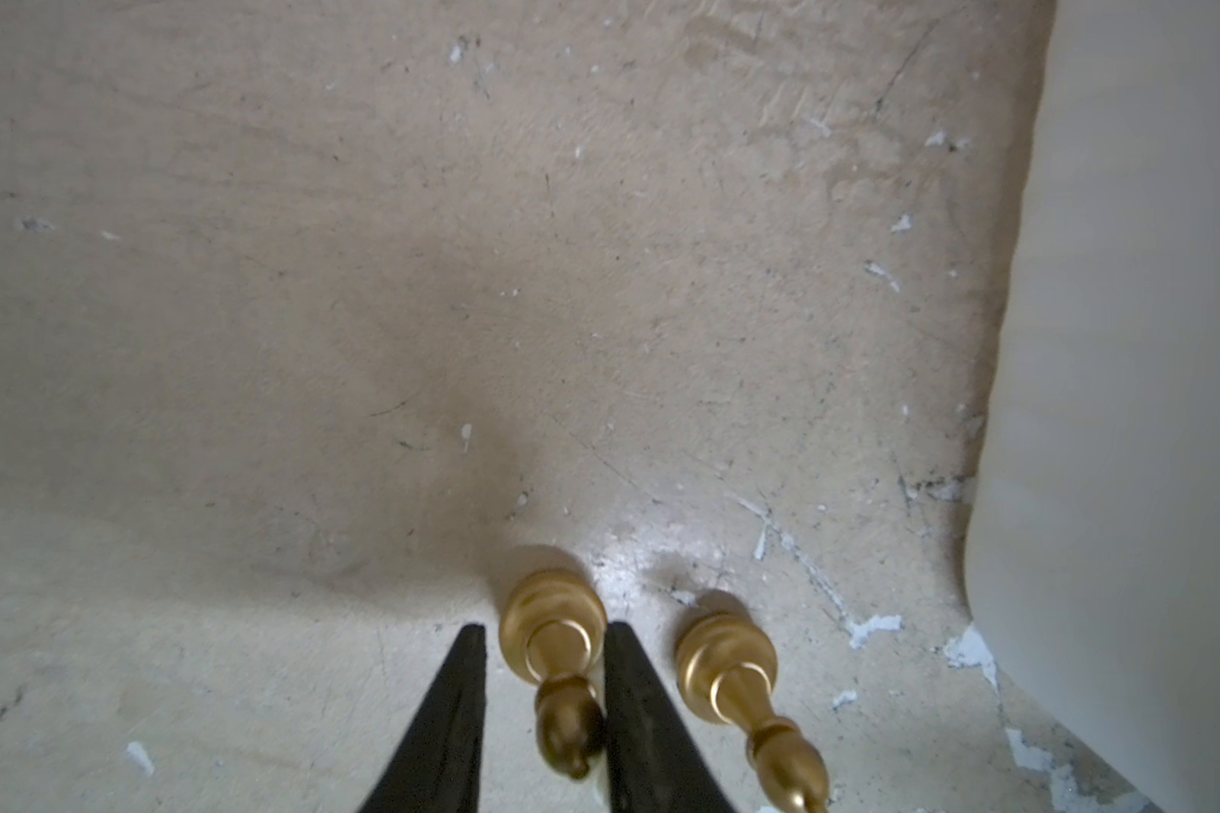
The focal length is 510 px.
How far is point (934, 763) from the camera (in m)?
0.15
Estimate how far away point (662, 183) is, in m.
0.12
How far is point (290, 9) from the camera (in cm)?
10.3
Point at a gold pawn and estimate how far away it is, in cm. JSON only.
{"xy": [553, 621], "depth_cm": 11.3}
